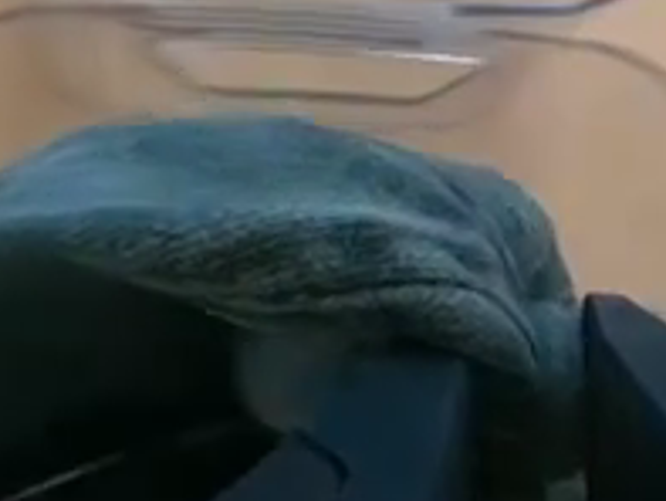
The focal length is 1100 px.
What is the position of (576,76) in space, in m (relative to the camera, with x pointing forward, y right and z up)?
(0.352, 0.081, 0.057)

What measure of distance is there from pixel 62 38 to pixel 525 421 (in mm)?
273

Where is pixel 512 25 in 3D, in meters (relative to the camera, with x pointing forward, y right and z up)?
(0.354, 0.060, 0.074)

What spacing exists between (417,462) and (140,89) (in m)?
0.28

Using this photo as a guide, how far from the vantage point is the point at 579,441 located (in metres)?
0.10

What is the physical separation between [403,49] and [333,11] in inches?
1.02

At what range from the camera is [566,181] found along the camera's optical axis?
13.55 inches

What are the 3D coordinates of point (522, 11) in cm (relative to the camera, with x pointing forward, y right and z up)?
(35.6, 6.3, 7.9)

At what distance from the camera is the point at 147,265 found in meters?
0.10

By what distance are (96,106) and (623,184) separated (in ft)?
0.55

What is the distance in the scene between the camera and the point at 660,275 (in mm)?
340

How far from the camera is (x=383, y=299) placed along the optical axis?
9.7 cm

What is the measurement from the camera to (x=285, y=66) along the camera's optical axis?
0.34 m

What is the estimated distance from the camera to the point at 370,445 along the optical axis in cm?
7.2

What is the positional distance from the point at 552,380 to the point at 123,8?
10.79 inches

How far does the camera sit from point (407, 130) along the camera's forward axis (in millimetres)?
342

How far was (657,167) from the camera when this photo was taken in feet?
1.14
